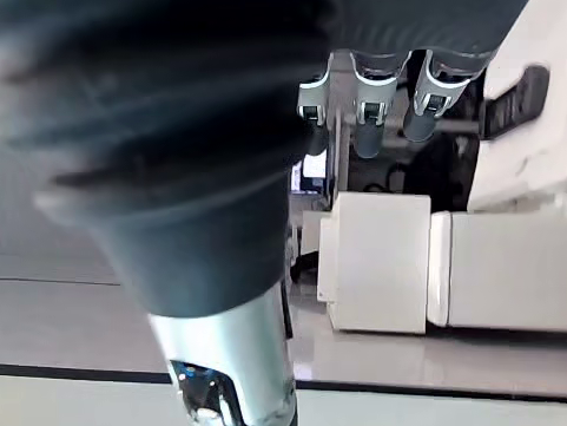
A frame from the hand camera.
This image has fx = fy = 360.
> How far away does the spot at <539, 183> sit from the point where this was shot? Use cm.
54.5 cm
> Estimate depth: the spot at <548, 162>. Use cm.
52.4 cm
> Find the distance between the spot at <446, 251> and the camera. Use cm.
46.7 cm
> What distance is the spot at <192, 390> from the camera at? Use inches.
3.0 in
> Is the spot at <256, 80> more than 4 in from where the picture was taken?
No
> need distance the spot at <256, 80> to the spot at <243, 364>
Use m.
0.054 m
